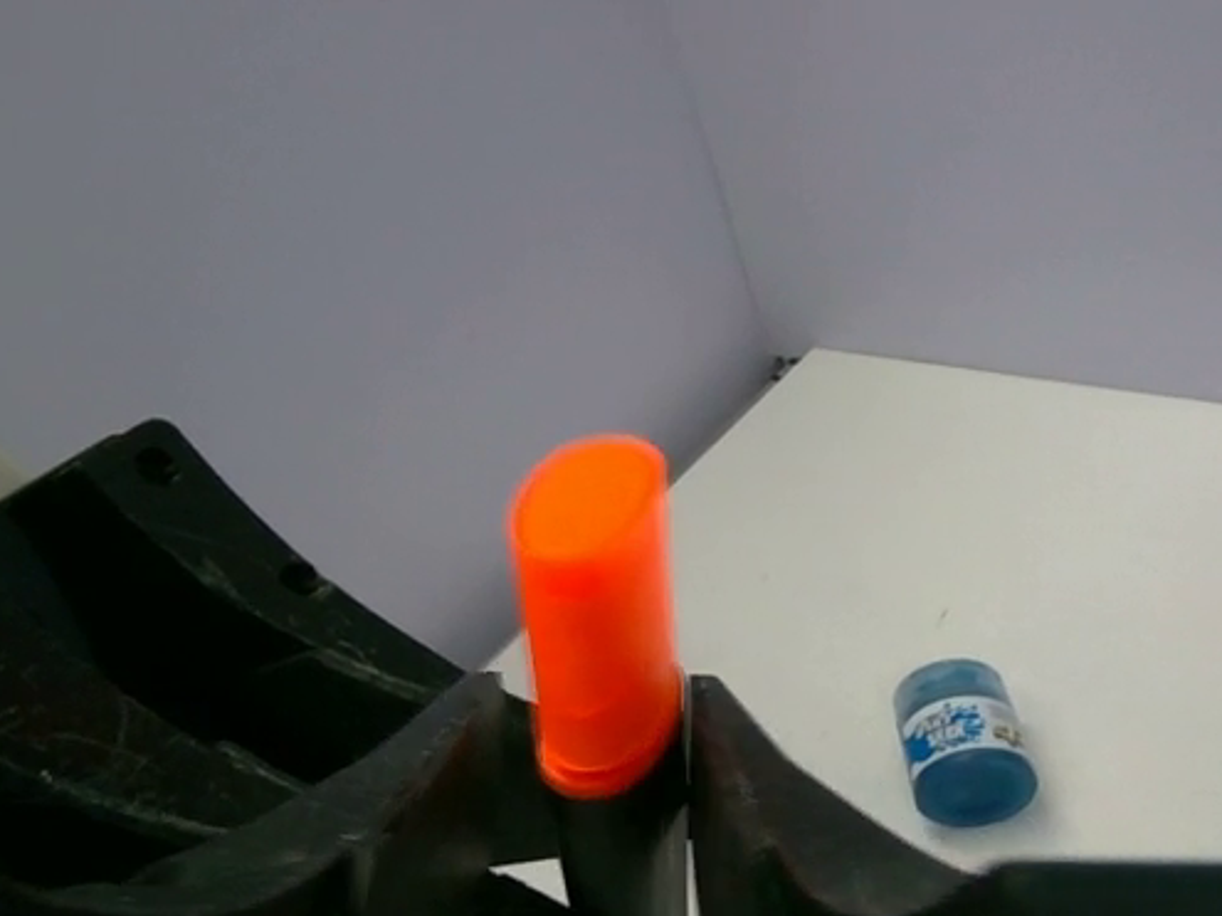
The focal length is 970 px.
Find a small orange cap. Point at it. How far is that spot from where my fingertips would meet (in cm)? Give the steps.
Where the fingertips would meet: at (588, 700), depth ≈ 14.9 cm
Small orange cap: at (591, 522), depth ≈ 10.2 cm
Ahead = object depth - fingertip depth = 10.2 - 14.9 = -4.7 cm
Right of the fingertips ≈ 0.2 cm
Down from the fingertips ≈ -2.5 cm
Distance = √(ahead² + right² + down²) = √((-4.7)² + 0.2² + (-2.5)²) = 5.3 cm
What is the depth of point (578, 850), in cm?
12.7
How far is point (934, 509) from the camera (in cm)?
73.1
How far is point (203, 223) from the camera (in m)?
0.60
